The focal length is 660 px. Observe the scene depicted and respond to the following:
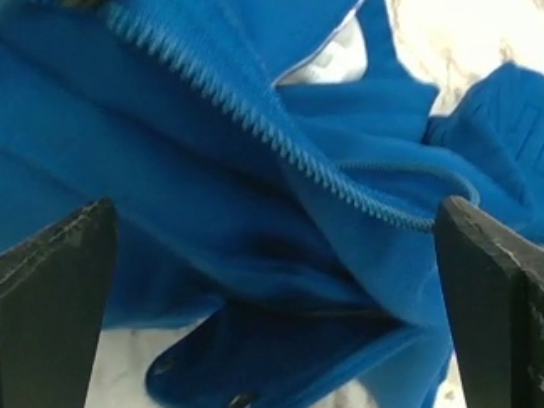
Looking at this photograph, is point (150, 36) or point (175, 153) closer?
point (150, 36)

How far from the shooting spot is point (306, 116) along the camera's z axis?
17.52 inches

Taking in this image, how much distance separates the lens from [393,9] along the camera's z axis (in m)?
0.614

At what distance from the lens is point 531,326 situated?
0.089m

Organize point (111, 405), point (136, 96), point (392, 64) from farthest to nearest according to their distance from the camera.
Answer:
point (392, 64), point (111, 405), point (136, 96)

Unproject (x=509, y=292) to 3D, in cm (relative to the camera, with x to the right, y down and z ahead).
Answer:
(3.5, 1.3, 9.6)

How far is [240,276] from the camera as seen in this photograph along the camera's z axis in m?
0.208

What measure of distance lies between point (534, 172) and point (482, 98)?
107 mm

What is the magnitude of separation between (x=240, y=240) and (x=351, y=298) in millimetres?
40

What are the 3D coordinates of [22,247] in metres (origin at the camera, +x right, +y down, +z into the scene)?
(-0.043, 0.007, 0.117)

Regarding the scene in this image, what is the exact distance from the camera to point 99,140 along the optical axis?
188 millimetres

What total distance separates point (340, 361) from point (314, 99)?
0.883 ft

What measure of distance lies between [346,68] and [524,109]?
0.658 ft

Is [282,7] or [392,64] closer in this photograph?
[282,7]

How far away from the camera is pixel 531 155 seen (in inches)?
21.76

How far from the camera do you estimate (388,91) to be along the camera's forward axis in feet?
1.504

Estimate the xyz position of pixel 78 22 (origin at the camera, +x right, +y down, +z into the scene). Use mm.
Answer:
(-50, -47, 167)

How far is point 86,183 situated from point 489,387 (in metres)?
0.126

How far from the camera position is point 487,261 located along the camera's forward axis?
107mm

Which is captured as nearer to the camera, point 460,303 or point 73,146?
point 460,303

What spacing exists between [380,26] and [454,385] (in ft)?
1.028

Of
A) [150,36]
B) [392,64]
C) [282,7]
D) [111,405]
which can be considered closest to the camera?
[150,36]

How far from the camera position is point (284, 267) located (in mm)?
209
